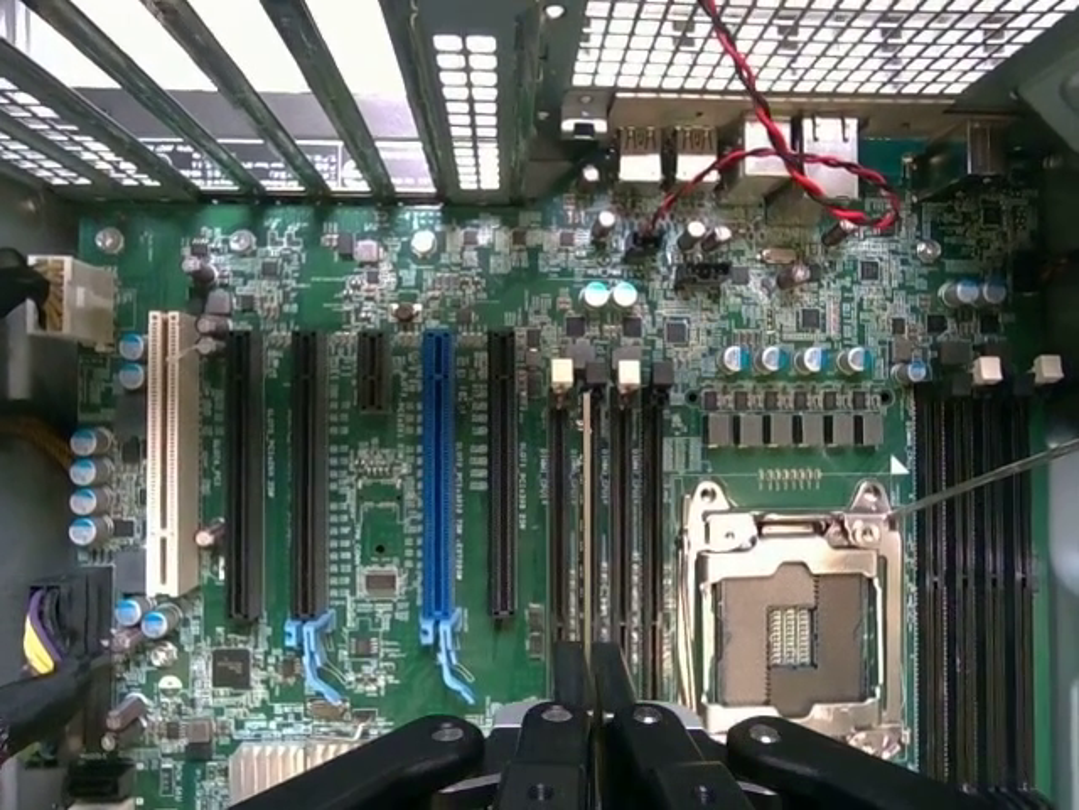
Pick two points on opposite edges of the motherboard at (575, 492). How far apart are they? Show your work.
Real size ≈ 28.3 cm
Endpoints: (75, 510), (951, 479)
Apparent size = √((951 − 75)² + (510 − 479)²) = 877 px
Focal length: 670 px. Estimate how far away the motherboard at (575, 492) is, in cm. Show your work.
Depth = focal length × real size ÷ apparent size = 670 × 28.3 ÷ 877 = 21.6 cm
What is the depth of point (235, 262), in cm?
21.4
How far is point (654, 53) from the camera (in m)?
0.166
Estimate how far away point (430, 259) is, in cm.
21.7
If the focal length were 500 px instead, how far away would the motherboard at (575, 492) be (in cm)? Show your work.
Depth = focal length × real size ÷ apparent size = 500 × 28.3 ÷ 877 = 16.1 cm
